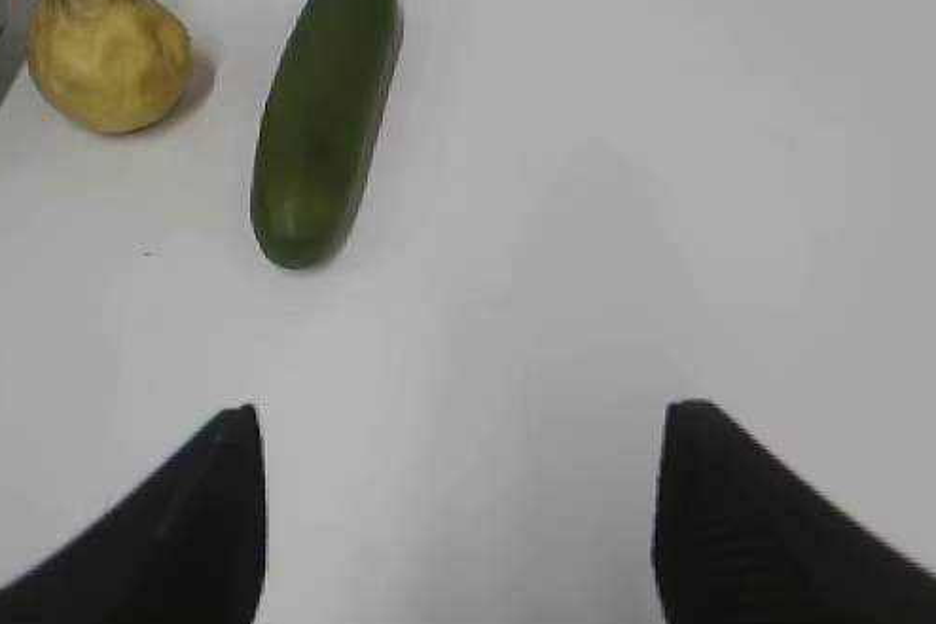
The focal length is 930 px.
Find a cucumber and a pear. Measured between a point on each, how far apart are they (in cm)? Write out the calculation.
Cucumber: pixel (321, 122), depth ≈ 40.9 cm
Pear: pixel (110, 52), depth ≈ 40.3 cm
Offset in the image plane ≈ 9.4 cm
Depth offset = 40.9 - 40.3 = 0.6 cm
Total distance = √(offset in the image plane² + depth offset²) = √(9.4² + 0.6²) = 9.4 cm
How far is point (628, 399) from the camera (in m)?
0.38
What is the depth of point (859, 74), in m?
0.48
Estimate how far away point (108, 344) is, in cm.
38.5
